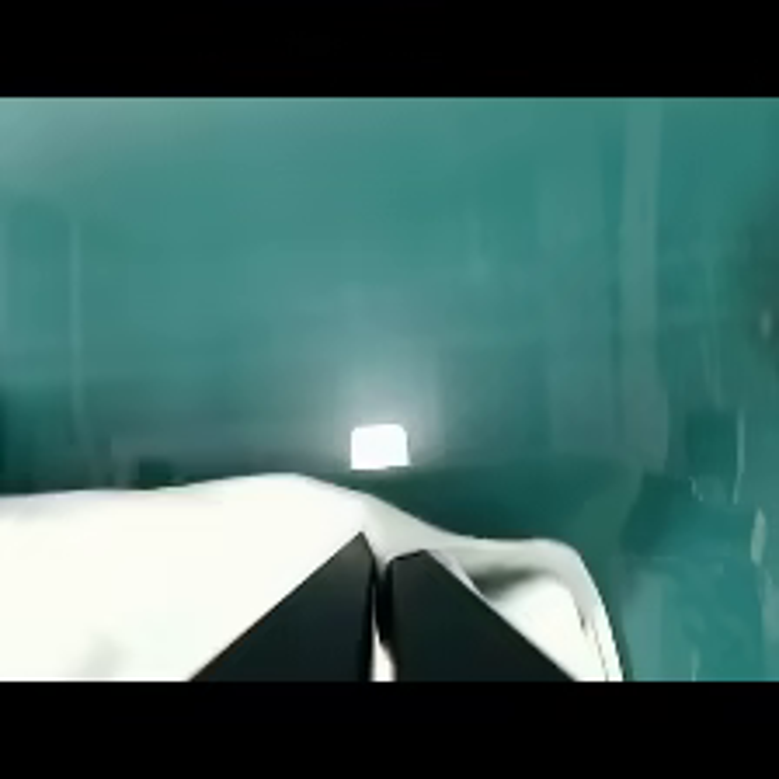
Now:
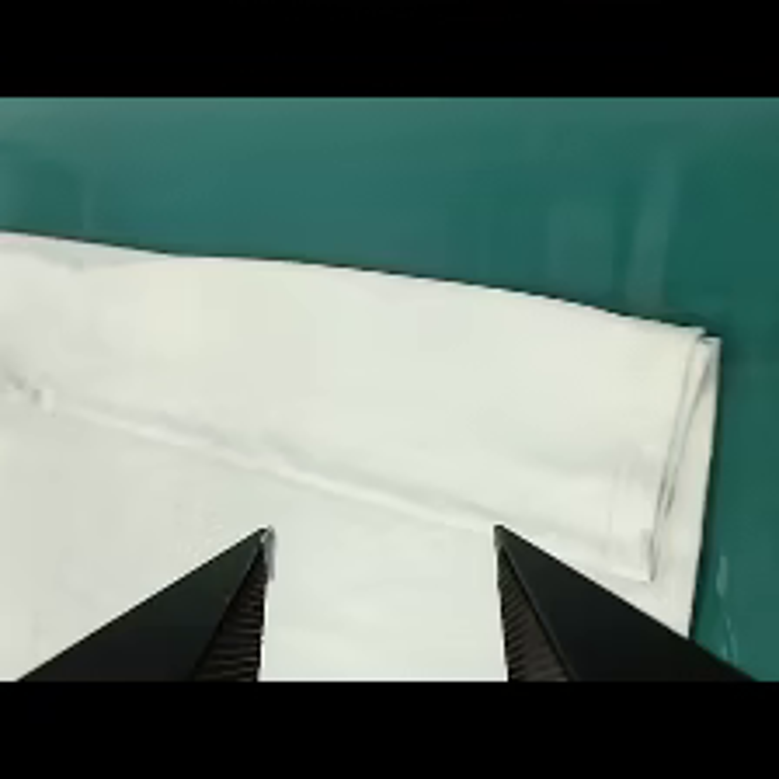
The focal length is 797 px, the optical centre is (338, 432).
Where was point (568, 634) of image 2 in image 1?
on the gripper
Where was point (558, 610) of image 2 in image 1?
on the gripper
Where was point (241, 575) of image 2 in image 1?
on the gripper
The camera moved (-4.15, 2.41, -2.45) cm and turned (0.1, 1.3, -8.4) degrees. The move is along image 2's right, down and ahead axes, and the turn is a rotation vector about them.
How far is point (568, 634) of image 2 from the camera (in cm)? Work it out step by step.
Same point in image 1: it moves with the camera, so can't triangulate
Depth ~ 13.0 cm
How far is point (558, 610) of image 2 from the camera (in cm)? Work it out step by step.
Same point in image 1: it moves with the camera, so can't triangulate
Depth ~ 13.5 cm
